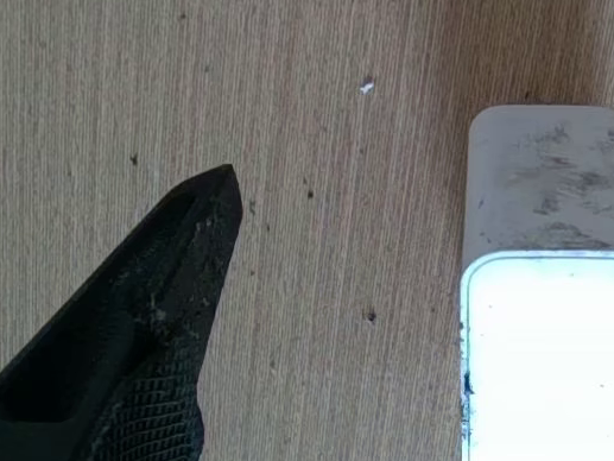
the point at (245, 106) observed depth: 19 centimetres.
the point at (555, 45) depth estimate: 16 centimetres.
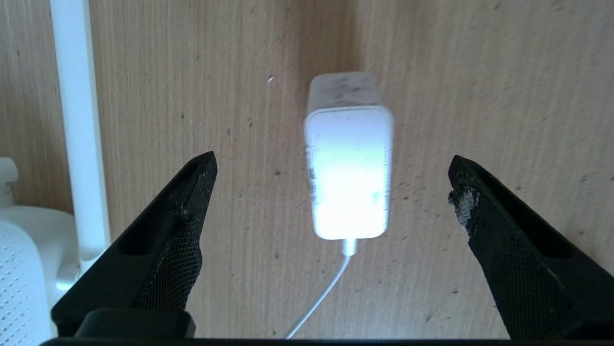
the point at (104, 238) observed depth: 20 centimetres.
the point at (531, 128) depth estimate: 17 centimetres.
